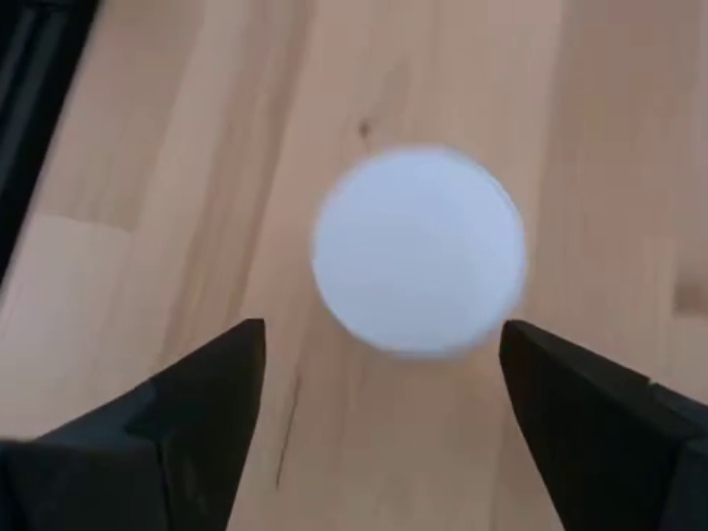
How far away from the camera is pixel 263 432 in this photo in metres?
0.159

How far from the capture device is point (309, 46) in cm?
19.1

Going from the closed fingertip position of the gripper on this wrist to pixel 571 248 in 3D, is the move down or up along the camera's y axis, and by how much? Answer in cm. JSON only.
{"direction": "up", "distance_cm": 2.4}

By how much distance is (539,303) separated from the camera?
0.527ft

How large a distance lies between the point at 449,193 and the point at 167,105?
14.2cm

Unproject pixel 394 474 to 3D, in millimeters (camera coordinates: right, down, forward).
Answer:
(13, 67, 152)

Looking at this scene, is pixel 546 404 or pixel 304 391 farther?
pixel 304 391

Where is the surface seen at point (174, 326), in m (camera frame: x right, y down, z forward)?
(-0.064, 0.022, 0.168)

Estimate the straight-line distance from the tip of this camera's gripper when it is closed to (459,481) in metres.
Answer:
0.069

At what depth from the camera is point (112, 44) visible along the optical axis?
0.201 m

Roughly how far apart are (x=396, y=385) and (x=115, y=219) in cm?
12.4

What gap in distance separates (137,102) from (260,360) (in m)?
0.147

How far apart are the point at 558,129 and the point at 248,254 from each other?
122mm

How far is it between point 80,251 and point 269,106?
0.092 metres

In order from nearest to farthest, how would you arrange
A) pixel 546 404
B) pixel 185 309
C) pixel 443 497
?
pixel 546 404, pixel 443 497, pixel 185 309

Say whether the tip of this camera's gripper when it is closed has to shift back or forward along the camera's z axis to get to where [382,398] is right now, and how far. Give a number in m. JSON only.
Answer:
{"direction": "forward", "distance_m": 0.048}

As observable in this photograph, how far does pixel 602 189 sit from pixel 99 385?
0.629 feet

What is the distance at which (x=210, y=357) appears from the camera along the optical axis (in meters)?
0.084

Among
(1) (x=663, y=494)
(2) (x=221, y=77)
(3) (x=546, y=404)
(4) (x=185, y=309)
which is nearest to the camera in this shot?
(1) (x=663, y=494)

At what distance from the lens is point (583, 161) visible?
17.0cm

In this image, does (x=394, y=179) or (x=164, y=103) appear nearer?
(x=394, y=179)

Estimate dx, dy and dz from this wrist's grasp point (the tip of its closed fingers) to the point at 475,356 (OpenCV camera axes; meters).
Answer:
(0.032, 0.013, 0.049)

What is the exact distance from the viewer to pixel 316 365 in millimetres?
162

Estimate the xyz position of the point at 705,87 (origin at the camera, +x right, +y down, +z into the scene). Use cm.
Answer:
(12.8, -6.5, 17.1)

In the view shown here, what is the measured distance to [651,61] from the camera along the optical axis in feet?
0.576

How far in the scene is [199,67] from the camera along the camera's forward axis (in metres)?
0.194
